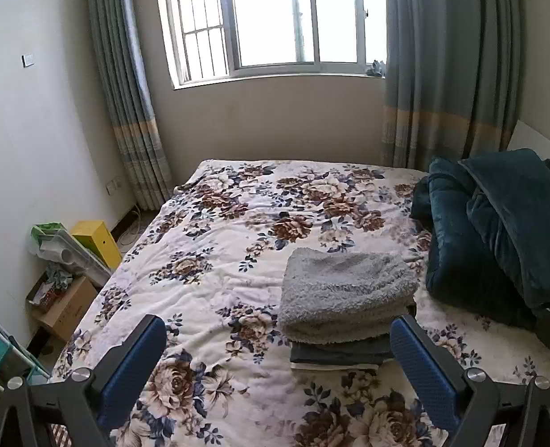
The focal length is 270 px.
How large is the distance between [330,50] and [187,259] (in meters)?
1.511

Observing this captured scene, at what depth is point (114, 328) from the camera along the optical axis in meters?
0.774

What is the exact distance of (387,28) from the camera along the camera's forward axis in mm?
1108

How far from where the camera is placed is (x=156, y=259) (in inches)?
41.13

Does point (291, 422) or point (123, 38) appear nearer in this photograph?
point (291, 422)

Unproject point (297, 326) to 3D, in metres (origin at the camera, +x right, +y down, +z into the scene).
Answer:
(0.046, 0.213, 0.538)

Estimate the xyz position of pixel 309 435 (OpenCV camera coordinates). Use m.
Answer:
(0.079, 0.488, 0.491)

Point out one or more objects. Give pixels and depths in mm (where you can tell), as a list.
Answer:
- floral bed (230, 246): 1052 mm
- folded grey fleece garment (346, 295): 544 mm
- yellow box (96, 241): 1480 mm
- bulky dark teal blanket (515, 232)
- cardboard box (61, 308): 1138 mm

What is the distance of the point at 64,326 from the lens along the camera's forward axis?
1130 mm

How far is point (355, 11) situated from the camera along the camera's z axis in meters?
1.256

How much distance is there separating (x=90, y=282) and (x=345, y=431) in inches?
62.54

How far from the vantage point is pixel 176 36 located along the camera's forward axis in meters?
1.553

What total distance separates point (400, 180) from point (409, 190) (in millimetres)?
99

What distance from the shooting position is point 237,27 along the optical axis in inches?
58.58

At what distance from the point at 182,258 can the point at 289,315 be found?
63.6cm

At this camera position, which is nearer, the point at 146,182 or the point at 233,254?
the point at 233,254

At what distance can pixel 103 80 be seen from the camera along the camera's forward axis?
152.7 cm

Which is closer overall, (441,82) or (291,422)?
(291,422)
